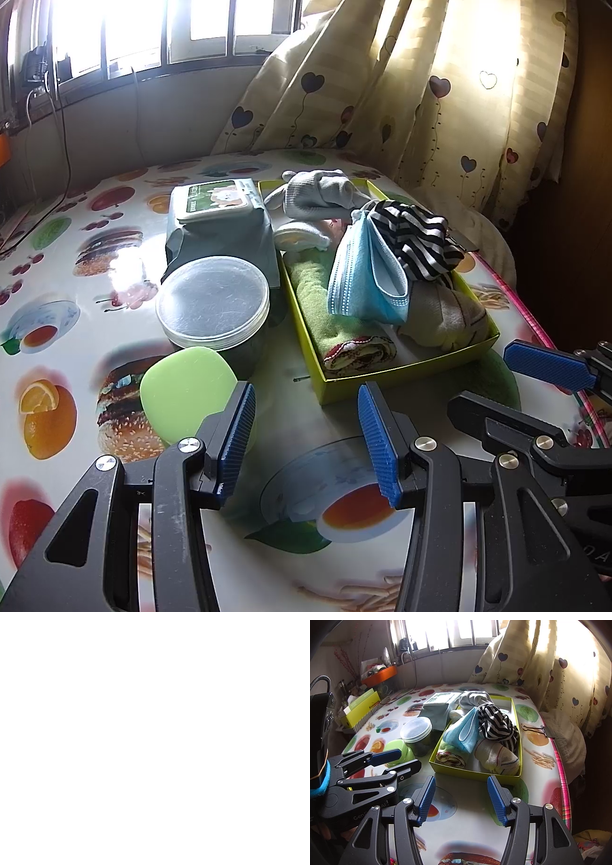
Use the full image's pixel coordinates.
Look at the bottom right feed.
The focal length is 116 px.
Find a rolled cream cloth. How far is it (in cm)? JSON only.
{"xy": [496, 757], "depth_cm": 16.4}
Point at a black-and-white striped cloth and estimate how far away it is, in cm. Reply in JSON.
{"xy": [495, 723], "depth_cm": 16.5}
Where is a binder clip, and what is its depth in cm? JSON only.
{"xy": [549, 732], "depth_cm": 25.1}
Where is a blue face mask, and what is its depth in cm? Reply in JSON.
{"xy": [463, 732], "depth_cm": 18.9}
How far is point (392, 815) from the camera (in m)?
0.061
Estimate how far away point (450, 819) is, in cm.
15.3
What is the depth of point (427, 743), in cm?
23.4
